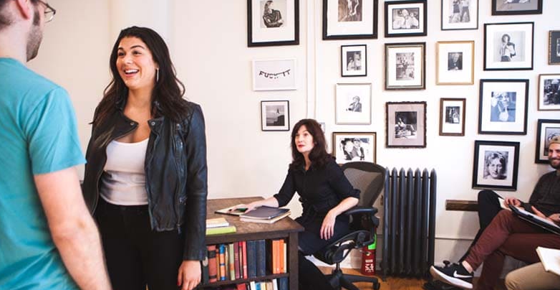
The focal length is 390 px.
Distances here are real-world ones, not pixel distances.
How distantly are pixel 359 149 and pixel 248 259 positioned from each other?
1651 mm

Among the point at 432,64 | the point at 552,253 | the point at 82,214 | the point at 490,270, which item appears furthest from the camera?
the point at 432,64

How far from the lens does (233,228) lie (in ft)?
6.22

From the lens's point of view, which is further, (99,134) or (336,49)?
(336,49)

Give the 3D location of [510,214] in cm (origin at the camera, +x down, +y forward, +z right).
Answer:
(48, 273, 160)

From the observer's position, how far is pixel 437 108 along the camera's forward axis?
3.21m

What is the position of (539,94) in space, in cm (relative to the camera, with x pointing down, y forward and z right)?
(-39, 307, 202)

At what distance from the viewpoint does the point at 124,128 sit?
4.52 feet

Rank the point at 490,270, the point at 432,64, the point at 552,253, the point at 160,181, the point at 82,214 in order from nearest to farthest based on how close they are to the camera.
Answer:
the point at 82,214 → the point at 160,181 → the point at 552,253 → the point at 490,270 → the point at 432,64

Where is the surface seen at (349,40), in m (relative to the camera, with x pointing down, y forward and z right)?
(-0.87, 3.28, 0.57)

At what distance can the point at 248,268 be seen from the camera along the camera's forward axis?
6.49 ft

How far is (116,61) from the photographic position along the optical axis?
57.3 inches

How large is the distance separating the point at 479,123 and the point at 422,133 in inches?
17.5

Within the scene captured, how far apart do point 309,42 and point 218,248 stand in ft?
6.63

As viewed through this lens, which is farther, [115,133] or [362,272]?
[362,272]

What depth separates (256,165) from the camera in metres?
3.42

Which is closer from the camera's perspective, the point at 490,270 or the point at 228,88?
the point at 490,270

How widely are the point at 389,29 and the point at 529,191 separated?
5.56 ft

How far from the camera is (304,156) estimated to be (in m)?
2.64

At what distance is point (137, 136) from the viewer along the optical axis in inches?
54.8

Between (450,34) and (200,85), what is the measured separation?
2108 millimetres

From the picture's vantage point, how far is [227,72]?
341cm

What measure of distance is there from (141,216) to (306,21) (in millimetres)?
2436
